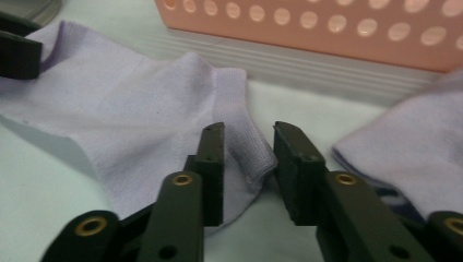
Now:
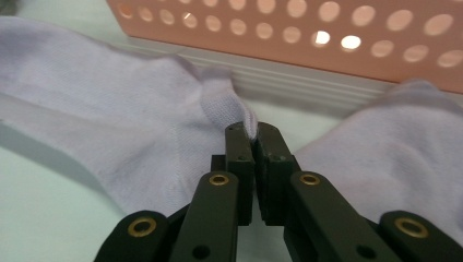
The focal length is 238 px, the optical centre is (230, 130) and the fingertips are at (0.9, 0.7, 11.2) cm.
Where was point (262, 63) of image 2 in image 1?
[302, 54]
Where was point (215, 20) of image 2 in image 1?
[259, 9]
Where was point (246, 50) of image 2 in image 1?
[286, 41]
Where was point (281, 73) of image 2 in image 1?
[321, 64]
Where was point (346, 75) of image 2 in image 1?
[389, 65]
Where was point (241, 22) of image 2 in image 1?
[286, 11]
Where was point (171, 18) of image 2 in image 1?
[215, 8]
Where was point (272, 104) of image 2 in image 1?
[315, 93]
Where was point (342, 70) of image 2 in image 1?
[385, 60]
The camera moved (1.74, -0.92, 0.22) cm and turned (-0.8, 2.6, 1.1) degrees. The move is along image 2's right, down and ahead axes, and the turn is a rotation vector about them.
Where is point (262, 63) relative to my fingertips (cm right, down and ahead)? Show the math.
Match in image 1: (302, 54)
Lens distortion: small
Corrected for the turn = (302, 54) rotated by (0.8, -2.6, -1.1) degrees = (289, 50)
Shift in x = 289 - 262 = 27 px
Pixels from centre = 289 - 230 = 59 px
Depth = (focal length · move right - pixels from centre · move ahead) / shift = (238 · 1.74 - 59 · 0.22) / 27 = (414.12 - 12.98) / 27 = 401.14 / 27 = 14.9 cm
Right of the camera = (x - centre x) · depth / focal length = (262 - 230) · 14.9 / 238 = 2.0 cm
Down from the camera = (y - centre y) · depth / focal length = (63 - 130) · 14.9 / 238 = -4.2 cm
From the fingertips = (right, down, depth) - fingertips = (2.0, -4.2, 14.9) - (0.9, 0.7, 11.2) = (1.1, -4.9, 3.7) cm
If I closed now, would that point be between the fingertips? no
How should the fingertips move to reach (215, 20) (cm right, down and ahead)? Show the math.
Match in image 1: (259, 9)
Lens distortion: small
Corrected for the turn = (259, 9) rotated by (0.8, -2.6, -1.1) degrees = (246, 5)
Shift in x = 246 - 215 = 31 px
Pixels from centre = 246 - 230 = 16 px
Depth = (focal length · move right - pixels from centre · move ahead) / shift = (238 · 1.74 - 16 · 0.22) / 31 = (414.12 - 3.52) / 31 = 410.6 / 31 = 13.2 cm
Right of the camera = (x - centre x) · depth / focal length = (215 - 230) · 13.2 / 238 = -0.8 cm
Down from the camera = (y - centre y) · depth / focal length = (20 - 130) · 13.2 / 238 = -6.1 cm
From the fingertips = (right, down, depth) - fingertips = (-0.8, -6.1, 13.2) - (0.9, 0.7, 11.2) = (-1.7, -6.8, 2.0) cm
If I closed now, would that point be between the fingertips? no
